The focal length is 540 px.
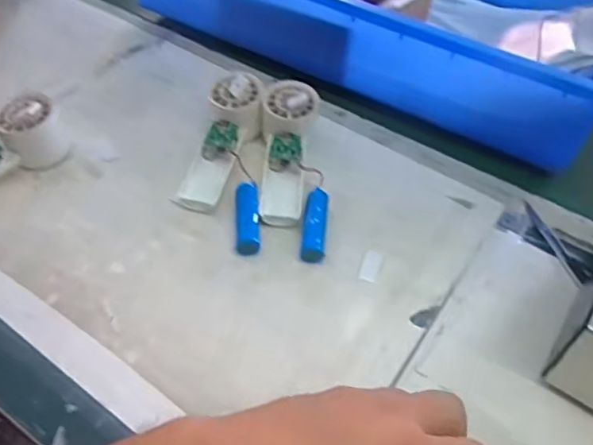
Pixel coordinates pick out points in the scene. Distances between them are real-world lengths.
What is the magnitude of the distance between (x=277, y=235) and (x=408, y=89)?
246 millimetres

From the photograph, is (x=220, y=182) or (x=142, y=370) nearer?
(x=142, y=370)

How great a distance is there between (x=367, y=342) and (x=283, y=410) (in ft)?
0.56

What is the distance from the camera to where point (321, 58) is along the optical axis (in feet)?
2.06

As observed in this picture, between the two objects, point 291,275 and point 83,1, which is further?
point 83,1

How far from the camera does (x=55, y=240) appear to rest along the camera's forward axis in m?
0.48

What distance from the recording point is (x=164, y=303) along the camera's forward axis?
44.1 cm

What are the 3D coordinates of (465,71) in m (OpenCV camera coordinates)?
(0.171, -0.152, 0.547)

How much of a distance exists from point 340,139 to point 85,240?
27.5 centimetres

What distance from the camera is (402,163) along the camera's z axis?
22.32 inches

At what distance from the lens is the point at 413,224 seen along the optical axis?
0.51 m

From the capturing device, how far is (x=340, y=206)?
0.51m

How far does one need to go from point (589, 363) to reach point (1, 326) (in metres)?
0.43

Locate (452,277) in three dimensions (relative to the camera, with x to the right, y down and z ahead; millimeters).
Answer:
(135, 48, 472)

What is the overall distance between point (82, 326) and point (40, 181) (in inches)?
6.84

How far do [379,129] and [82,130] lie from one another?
12.44 inches

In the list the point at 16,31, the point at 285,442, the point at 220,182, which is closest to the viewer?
the point at 285,442

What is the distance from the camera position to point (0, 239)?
0.47 meters

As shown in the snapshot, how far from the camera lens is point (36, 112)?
1.629 ft

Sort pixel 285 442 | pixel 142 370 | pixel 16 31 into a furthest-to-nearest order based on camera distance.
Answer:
pixel 16 31 > pixel 142 370 > pixel 285 442

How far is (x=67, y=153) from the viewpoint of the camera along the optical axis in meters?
0.54

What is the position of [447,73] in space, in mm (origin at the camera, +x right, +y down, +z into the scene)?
(156, -154, 560)

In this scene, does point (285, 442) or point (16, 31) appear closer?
point (285, 442)
